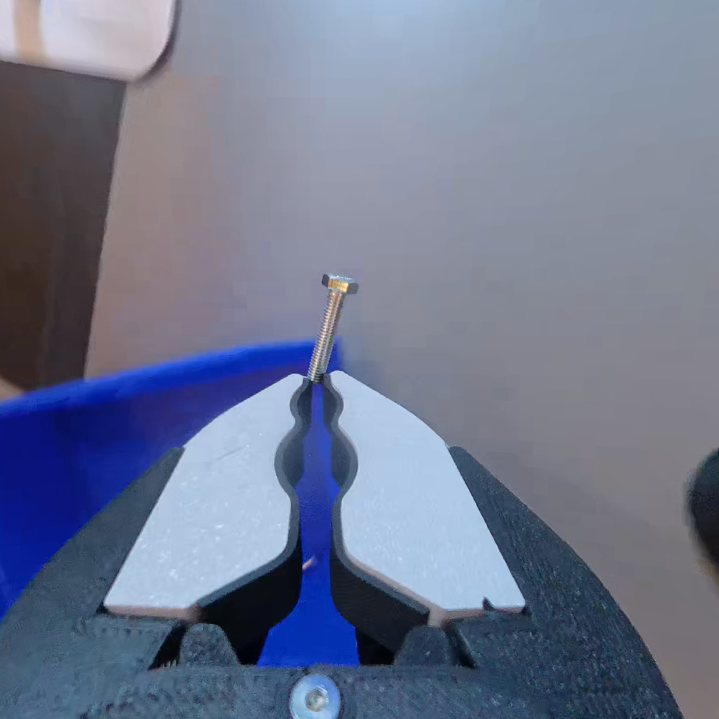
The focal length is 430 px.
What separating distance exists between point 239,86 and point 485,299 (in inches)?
7.47

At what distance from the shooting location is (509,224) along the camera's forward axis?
241mm

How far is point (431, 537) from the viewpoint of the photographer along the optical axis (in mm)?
73

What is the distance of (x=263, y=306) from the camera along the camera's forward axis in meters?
0.28

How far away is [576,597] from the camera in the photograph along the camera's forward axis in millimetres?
65

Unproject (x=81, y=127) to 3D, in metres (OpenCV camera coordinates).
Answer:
(-0.193, -0.157, 0.298)

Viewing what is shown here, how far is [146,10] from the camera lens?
0.27 m

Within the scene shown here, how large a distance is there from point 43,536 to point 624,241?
44.8 cm

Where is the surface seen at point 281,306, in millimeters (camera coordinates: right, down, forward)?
(-53, -32, 280)

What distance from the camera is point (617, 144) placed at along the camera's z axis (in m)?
0.23

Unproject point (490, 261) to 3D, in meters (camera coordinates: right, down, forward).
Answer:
(0.068, -0.049, 0.246)

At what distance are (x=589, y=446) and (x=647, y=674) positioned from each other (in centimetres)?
20.8

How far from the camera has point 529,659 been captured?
56 mm

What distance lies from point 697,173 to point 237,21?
0.817ft

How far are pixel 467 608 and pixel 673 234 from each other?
22.7 centimetres

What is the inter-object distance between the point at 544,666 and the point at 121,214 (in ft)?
1.12

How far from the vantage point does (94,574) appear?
0.199ft

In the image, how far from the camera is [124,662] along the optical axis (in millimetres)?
50
